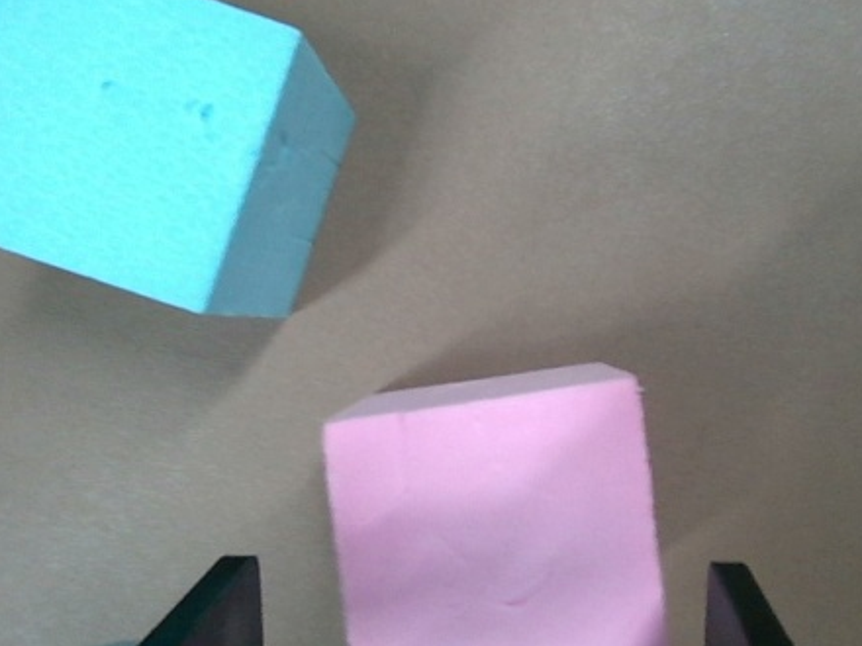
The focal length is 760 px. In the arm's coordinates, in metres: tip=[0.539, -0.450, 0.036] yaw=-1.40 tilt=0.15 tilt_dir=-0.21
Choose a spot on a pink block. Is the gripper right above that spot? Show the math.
Pink block: pixel (494, 539)
Spot straight below the gripper: (485, 600)
Error right in the image ≈ 0.003 m
Error up in the image ≈ 0.017 m
Image right, in the arm's axes = (cos(yaw), sin(yaw)) = (cos(-1.40), sin(-1.40)) = (0.170, -0.985)
Image up, in the arm's axes = (-sin(yaw), cos(yaw)) = (0.985, 0.170)
Move = error right * image right + error up * image up = 0.003 * (0.170, -0.985) + 0.017 * (0.985, 0.170) = (0.017, 0.000) m
Target = tip + move = (0.539, -0.450) + (0.017, 0.000) = (0.556, -0.450) m
Length of the move = sqrt(0.017^2 + 0.000^2) = 0.017 m
Lined up (within 0.02 m)? 0.017 < 0.02, so yes
